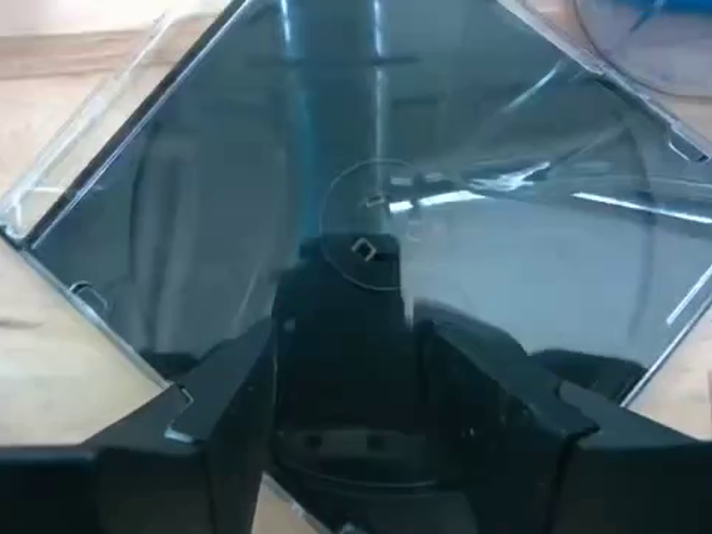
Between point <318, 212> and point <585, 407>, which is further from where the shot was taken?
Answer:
Point <318, 212>.
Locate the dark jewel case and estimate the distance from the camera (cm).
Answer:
<377, 193>, 12.3 centimetres
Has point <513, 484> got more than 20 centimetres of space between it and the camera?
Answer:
No.
